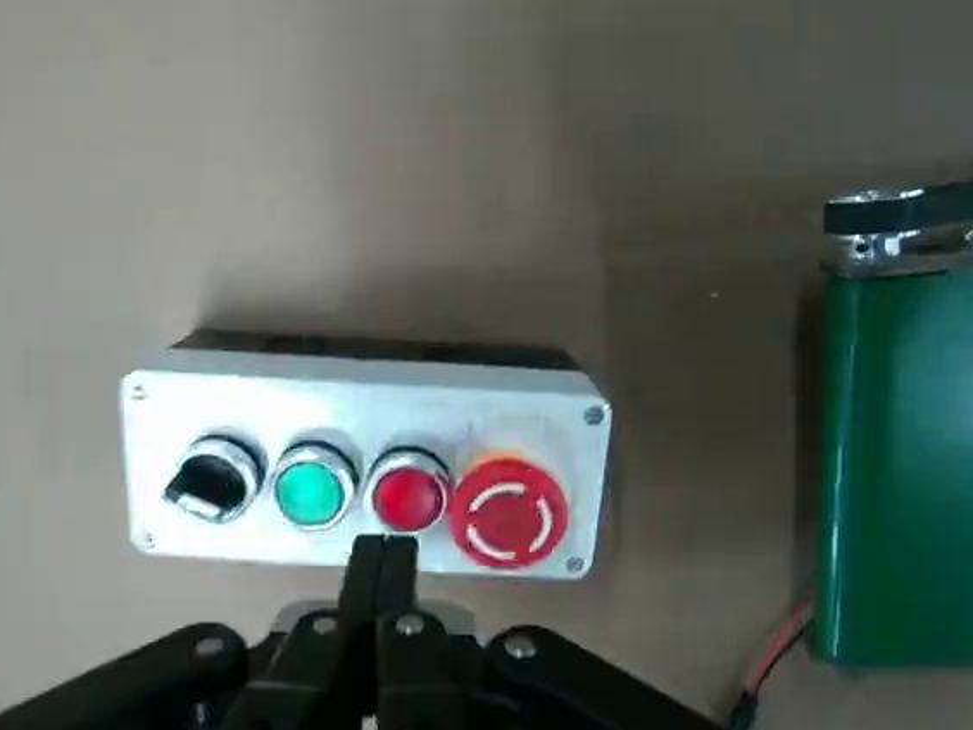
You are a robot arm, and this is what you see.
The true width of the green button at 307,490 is 2.1 cm.
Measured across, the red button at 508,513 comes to 3.8 cm.
